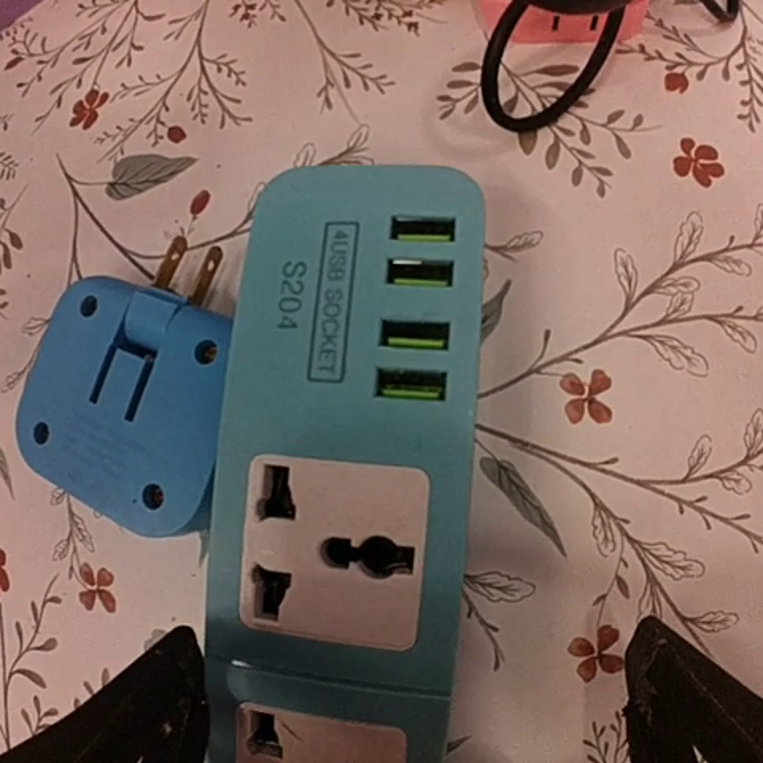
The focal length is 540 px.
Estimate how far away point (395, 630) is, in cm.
9.0
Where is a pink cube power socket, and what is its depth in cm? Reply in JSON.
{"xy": [541, 24], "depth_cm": 13.7}
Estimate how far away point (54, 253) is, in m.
0.148
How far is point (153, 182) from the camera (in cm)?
14.9
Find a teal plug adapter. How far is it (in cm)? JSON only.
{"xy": [339, 517], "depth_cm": 9.5}
